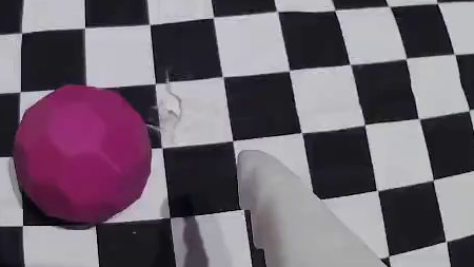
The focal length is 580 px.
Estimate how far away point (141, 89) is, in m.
0.168
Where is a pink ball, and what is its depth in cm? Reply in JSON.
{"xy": [81, 152], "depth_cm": 12.4}
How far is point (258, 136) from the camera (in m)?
0.163
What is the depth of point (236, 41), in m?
0.176
